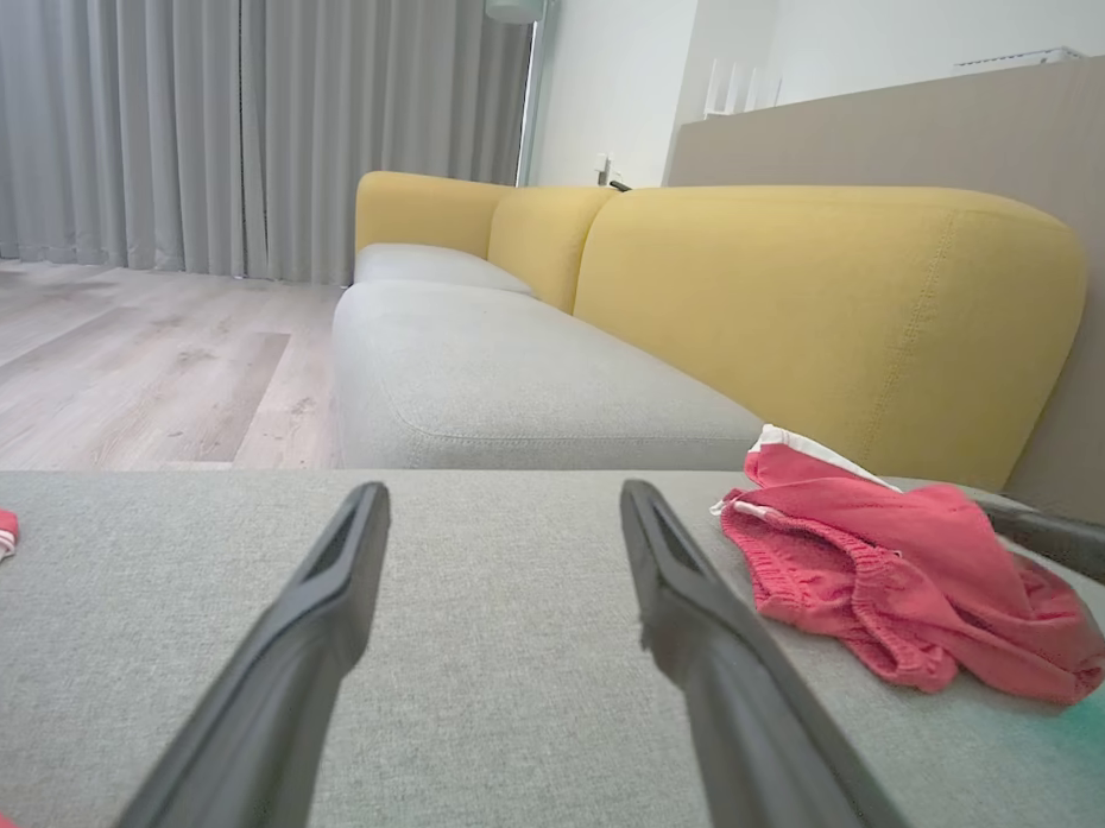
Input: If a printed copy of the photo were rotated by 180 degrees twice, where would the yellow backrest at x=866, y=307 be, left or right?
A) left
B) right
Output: B) right
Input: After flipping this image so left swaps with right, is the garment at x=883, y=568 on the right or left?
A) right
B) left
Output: B) left
